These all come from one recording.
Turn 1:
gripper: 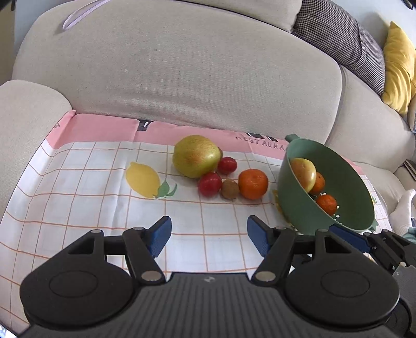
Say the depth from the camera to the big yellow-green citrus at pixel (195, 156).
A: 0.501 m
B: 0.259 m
B
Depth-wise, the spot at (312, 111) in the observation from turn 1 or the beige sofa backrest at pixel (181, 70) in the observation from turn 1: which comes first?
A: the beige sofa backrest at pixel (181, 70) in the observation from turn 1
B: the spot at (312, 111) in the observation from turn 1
A
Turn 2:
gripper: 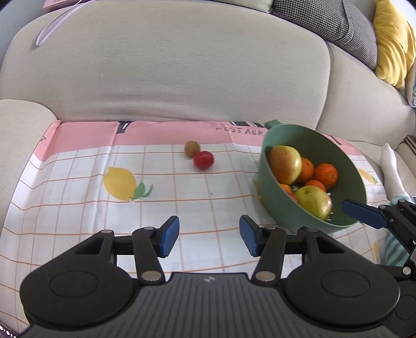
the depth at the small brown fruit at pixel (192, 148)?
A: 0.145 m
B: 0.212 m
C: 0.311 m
C
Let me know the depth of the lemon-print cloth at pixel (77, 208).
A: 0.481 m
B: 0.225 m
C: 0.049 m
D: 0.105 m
B
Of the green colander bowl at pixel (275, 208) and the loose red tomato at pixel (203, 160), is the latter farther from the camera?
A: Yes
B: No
A
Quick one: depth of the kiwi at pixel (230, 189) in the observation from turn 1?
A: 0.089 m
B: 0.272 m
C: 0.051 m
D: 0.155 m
B
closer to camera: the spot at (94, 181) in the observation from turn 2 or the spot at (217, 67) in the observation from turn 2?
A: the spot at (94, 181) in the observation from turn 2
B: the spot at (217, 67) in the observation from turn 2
A
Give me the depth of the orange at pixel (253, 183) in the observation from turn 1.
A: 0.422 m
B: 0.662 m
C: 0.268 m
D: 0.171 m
C
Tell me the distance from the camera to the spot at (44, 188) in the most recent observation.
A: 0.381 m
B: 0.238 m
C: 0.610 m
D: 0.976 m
B
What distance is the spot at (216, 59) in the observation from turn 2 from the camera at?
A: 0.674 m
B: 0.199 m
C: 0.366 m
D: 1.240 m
C
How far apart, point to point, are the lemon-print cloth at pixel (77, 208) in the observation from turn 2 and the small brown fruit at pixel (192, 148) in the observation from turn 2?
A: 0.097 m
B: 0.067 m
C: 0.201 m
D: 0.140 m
C
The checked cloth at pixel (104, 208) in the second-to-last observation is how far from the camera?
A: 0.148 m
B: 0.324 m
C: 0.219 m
C
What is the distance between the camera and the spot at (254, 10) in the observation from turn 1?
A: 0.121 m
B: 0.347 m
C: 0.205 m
B
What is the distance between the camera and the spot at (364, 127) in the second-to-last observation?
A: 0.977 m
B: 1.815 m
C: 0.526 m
C
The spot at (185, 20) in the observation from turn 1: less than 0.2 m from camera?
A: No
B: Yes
A
